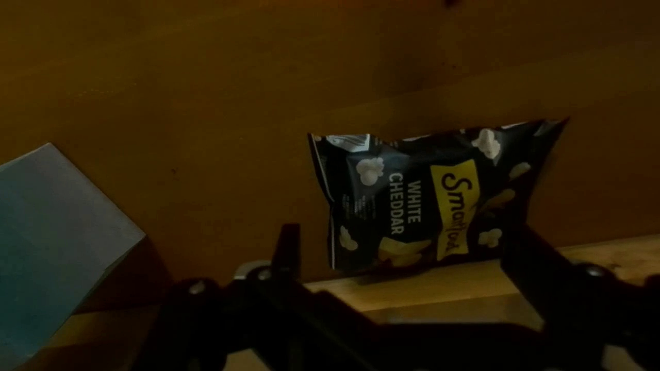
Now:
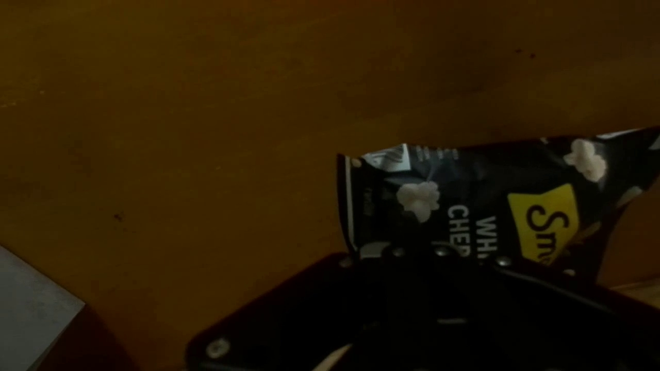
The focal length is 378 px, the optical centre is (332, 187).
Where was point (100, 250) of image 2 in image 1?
[159, 194]
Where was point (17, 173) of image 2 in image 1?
[113, 136]
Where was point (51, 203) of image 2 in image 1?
[132, 158]
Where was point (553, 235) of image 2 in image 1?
[460, 194]
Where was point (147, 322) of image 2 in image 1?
[186, 253]
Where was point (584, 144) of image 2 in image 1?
[488, 132]
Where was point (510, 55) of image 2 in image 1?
[437, 66]
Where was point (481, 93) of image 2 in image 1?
[420, 92]
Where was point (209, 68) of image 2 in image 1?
[238, 70]
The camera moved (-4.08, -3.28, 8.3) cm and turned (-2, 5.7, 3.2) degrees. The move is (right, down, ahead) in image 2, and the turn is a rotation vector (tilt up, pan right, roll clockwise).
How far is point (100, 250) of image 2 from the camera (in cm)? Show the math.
Match in image 1: (159, 194)
Lens distortion: small
Corrected for the turn = (159, 194) rotated by (2, -5.7, -3.2) degrees = (112, 192)
Shift in y = 192 - 250 = -58 px
Pixels from centre = 192 - 187 = 5 px
Depth = (focal length * move down - pixels from centre * move ahead) / shift = (378 * (-3.28) - 5 * 8.3) / (-58) = (-1239.84 - 41.5) / (-58) = -1281.34 / (-58) = 22.1 cm
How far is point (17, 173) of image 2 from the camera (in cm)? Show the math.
Match in image 1: (113, 136)
Lens distortion: small
Corrected for the turn = (113, 136) rotated by (2, -5.7, -3.2) degrees = (55, 133)
Shift in y = 133 - 173 = -40 px
Pixels from centre = 133 - 187 = -54 px
Depth = (focal length * move down - pixels from centre * move ahead) / shift = (378 * (-3.28) - (-54) * 8.3) / (-40) = (-1239.84 - (-448.2)) / (-40) = -791.64 / (-40) = 19.8 cm
